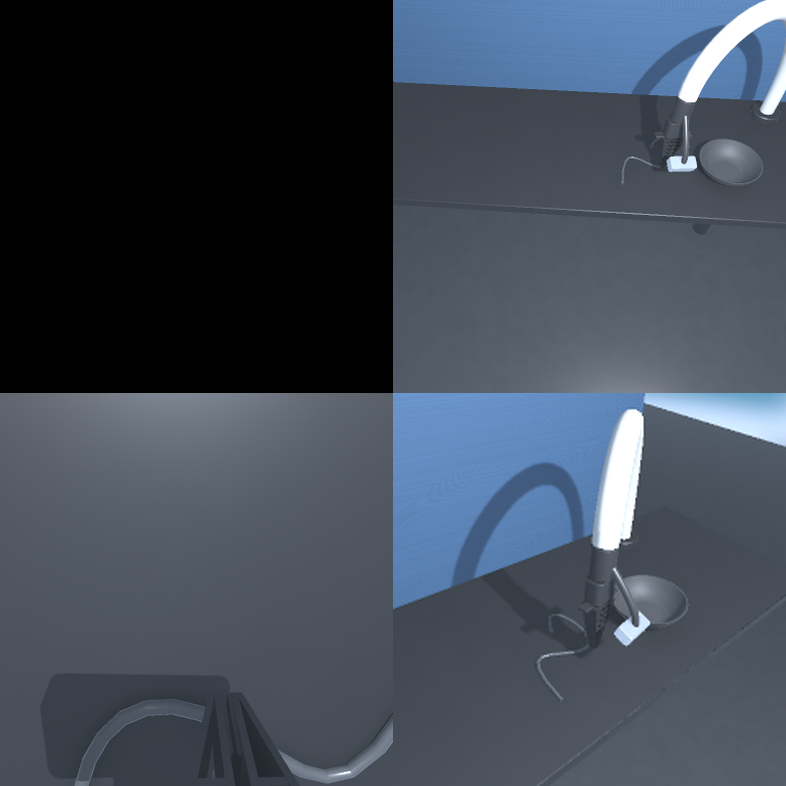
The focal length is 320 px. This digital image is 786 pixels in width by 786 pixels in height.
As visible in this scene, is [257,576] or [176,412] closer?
[176,412]

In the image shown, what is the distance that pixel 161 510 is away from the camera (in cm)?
10.6

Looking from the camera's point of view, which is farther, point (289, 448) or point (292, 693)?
point (292, 693)

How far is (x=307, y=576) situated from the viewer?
4.73 inches

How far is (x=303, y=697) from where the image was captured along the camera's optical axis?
140 mm

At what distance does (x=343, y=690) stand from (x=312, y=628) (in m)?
0.037

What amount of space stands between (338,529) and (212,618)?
5.6 centimetres

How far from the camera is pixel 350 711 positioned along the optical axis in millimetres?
146

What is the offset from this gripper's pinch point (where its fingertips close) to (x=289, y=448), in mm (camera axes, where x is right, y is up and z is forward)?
(23, 80, 18)

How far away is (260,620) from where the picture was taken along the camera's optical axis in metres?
0.124

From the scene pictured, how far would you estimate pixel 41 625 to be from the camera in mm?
115

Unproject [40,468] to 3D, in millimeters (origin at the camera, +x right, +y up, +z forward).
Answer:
(-48, 37, 97)

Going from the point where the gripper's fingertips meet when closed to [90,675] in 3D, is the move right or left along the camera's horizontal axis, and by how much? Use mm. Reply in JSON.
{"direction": "left", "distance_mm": 49}

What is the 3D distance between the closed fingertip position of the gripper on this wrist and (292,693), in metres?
0.065

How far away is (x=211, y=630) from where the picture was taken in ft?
0.405

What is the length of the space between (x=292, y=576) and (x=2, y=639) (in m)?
0.109

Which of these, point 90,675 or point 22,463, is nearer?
point 22,463

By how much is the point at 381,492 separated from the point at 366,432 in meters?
0.021

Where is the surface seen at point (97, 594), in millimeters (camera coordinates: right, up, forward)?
(-36, -2, 113)

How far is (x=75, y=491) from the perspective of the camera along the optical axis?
0.101m

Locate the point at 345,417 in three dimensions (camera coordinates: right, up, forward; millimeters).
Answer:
(48, 55, 102)

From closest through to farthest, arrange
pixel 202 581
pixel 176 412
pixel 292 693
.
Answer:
pixel 176 412 < pixel 202 581 < pixel 292 693

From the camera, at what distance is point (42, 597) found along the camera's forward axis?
11.1 cm

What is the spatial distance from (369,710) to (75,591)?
140 mm

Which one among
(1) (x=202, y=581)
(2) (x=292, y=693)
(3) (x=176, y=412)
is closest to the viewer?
(3) (x=176, y=412)

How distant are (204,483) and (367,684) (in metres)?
0.113
